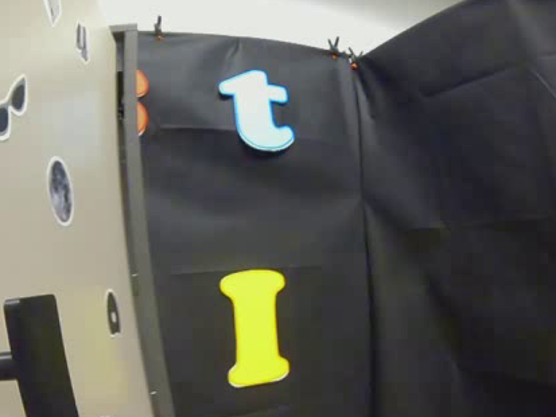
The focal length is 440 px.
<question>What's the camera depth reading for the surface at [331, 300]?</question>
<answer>Around 1.032 m</answer>
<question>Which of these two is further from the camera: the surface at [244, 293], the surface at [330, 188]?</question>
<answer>The surface at [330, 188]</answer>
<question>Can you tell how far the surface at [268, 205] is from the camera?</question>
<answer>Around 1.023 m</answer>
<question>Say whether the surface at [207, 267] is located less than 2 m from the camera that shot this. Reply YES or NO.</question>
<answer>YES</answer>
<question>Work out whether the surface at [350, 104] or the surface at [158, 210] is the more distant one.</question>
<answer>The surface at [350, 104]</answer>
